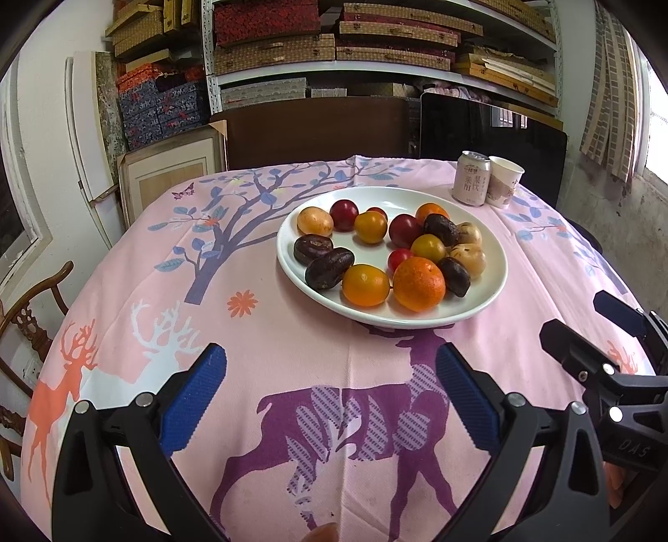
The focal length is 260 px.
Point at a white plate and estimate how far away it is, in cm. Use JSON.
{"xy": [395, 202], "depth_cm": 35.9}
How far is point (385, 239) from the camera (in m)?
0.307
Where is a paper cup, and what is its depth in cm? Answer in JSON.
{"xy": [506, 174], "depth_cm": 34.4}
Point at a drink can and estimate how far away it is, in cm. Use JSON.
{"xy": [471, 177], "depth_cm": 36.7}
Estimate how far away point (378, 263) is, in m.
0.276
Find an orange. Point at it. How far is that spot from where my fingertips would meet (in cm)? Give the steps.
Where the fingertips would meet: at (329, 342), depth ≈ 13.1 cm
Orange: at (418, 284), depth ≈ 19.6 cm
Ahead = object depth - fingertip depth = 19.6 - 13.1 = 6.5 cm
Right of the fingertips ≈ 7.0 cm
Down from the fingertips ≈ -2.7 cm
Distance = sqrt(ahead^2 + right^2 + down^2) = sqrt(6.5^2 + 7.0^2 + (-2.7)^2) = 9.9 cm
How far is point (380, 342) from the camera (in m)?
0.206
